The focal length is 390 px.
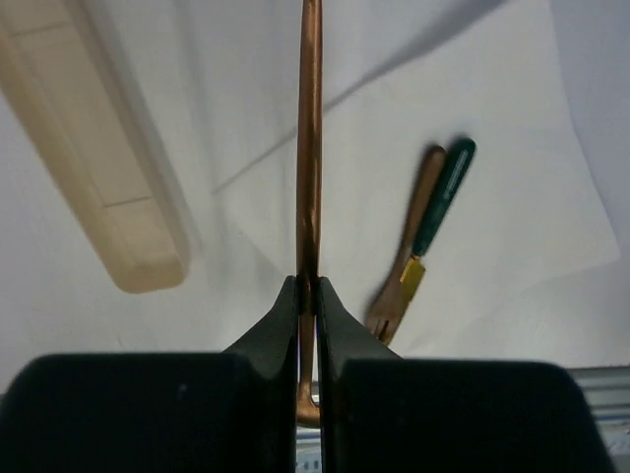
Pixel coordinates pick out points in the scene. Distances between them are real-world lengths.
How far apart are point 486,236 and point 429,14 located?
0.147 m

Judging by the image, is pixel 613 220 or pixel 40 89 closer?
pixel 40 89

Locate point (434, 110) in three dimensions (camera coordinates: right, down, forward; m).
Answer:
(0.068, -0.073, 0.221)

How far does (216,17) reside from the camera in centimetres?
19.1

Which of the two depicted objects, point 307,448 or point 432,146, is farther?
point 307,448

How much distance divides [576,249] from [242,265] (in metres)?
0.240

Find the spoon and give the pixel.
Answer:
(310, 148)

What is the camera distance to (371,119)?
22.2 centimetres

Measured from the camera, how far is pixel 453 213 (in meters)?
0.256

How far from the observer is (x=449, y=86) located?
0.214 m

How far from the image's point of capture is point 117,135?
0.717ft

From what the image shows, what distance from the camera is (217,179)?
0.237 metres

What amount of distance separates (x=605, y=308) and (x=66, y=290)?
417 mm

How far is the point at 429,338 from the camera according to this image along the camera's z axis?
0.317 metres

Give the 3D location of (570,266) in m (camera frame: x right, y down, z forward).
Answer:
(0.189, 0.021, 0.285)

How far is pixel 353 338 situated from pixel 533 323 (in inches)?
11.31

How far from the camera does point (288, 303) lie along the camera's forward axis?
11.5 cm
